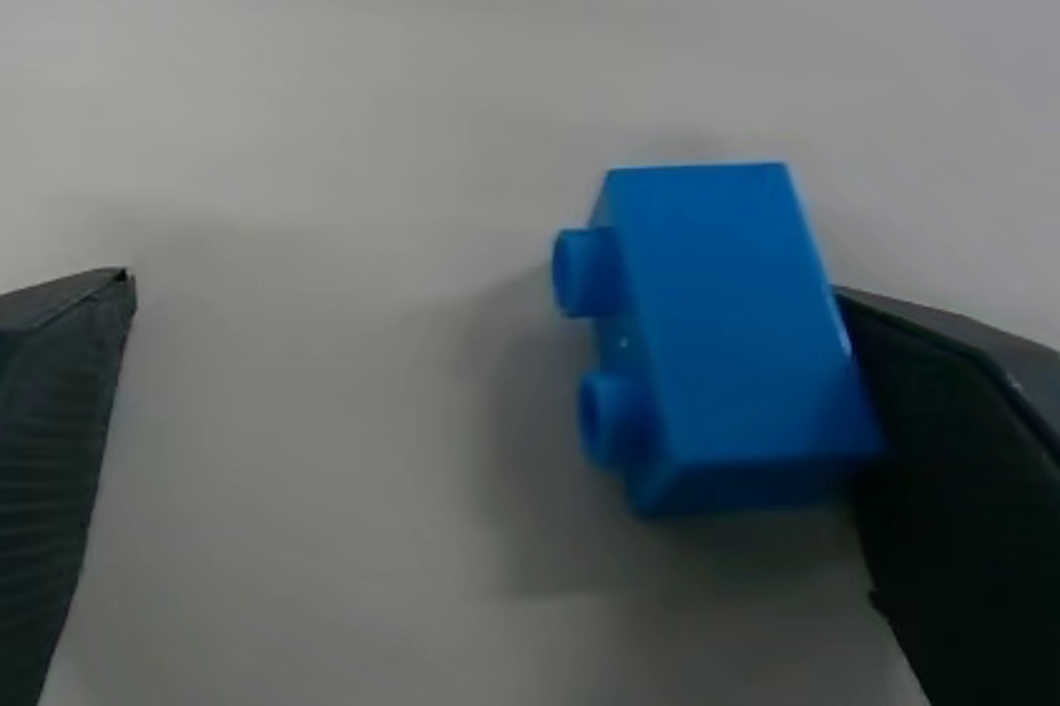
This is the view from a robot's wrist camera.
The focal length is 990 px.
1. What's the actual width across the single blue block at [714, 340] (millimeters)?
24
